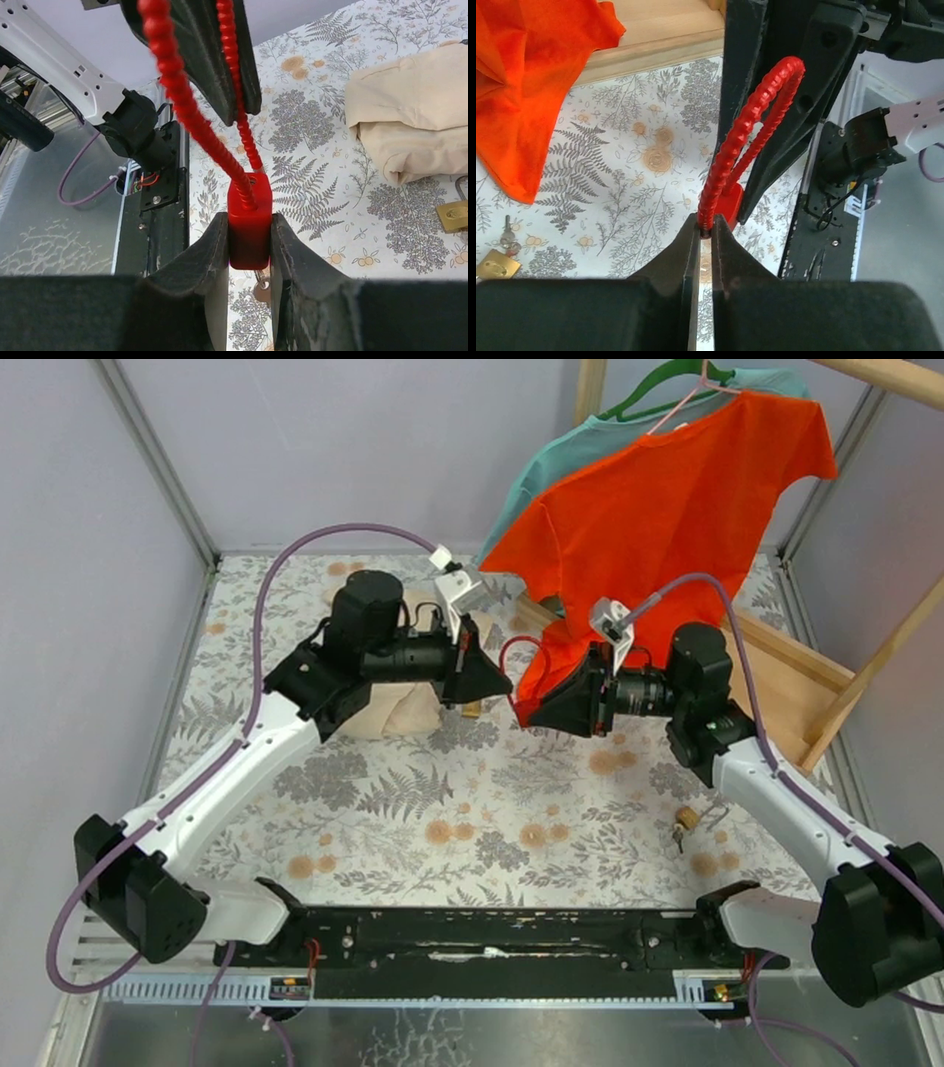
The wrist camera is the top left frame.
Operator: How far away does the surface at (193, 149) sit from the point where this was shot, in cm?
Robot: 59.9 cm.
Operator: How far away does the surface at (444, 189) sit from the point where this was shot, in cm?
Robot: 36.5 cm.
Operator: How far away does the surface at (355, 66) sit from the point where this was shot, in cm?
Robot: 54.4 cm.
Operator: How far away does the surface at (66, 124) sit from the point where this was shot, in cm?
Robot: 87.3 cm.
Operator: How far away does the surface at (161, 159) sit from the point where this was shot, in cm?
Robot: 57.2 cm.
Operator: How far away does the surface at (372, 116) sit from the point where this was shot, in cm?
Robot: 39.8 cm.
